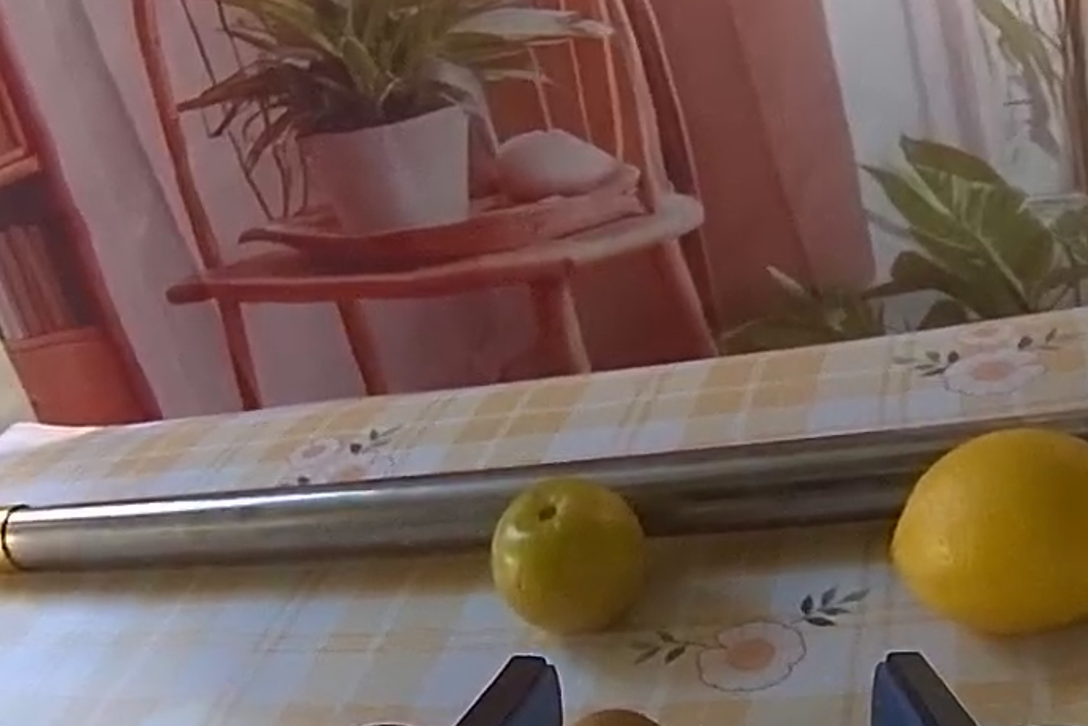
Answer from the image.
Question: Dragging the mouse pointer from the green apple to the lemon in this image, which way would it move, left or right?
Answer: Right.

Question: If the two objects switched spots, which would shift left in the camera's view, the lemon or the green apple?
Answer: The lemon.

